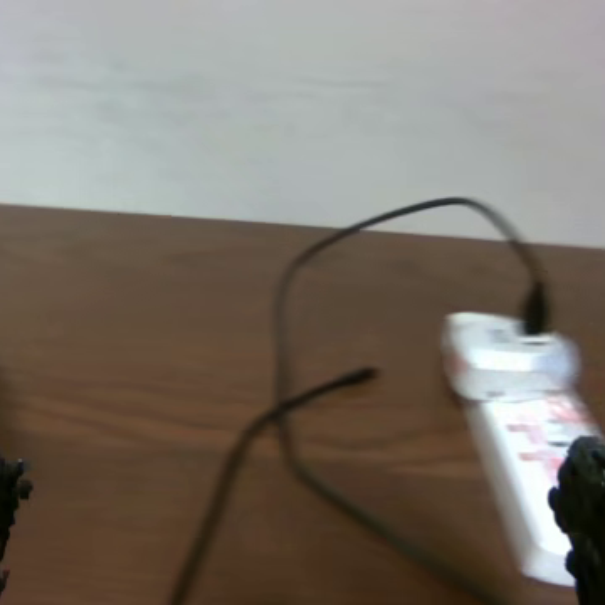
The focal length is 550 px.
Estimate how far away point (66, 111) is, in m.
0.577
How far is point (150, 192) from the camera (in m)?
0.615
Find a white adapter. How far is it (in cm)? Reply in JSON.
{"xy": [511, 370], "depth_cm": 33.2}
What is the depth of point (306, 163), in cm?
58.8
